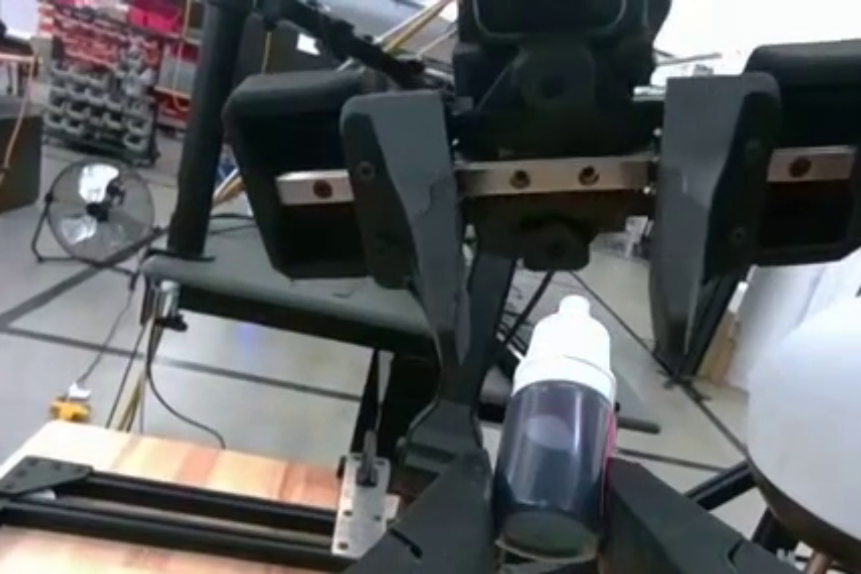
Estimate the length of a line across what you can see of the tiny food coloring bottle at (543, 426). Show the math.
Physical size ≈ 1.7 cm
Edge pixels: (505, 419), (614, 439)
Apparent size = √((614 - 505)² + (439 - 419)²) = 111 px
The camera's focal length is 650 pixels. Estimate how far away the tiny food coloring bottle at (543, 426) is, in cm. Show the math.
Distance from the camera = focal length · physical size / apparent size = 650 · 1.7 / 111 = 10.0 cm
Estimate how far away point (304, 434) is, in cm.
246.8
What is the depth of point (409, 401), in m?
0.976
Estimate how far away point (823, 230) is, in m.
0.199
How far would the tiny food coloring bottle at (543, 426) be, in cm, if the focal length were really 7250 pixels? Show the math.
Distance from the camera = focal length · physical size / apparent size = 7250 · 1.7 / 111 = 111.0 cm
